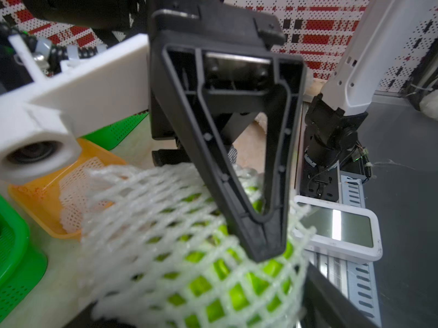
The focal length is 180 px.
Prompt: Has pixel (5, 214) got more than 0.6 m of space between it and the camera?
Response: Nope

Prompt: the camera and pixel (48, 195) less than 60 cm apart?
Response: Yep

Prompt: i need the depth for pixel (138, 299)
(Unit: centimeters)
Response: About 6.1 cm from the camera.

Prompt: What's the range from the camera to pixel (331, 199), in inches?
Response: Depth: 14.3 in.

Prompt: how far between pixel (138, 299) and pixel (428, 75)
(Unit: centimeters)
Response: It comes to 77.2 cm.

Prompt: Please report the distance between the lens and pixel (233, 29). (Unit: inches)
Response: I'd estimate 3.0 in.

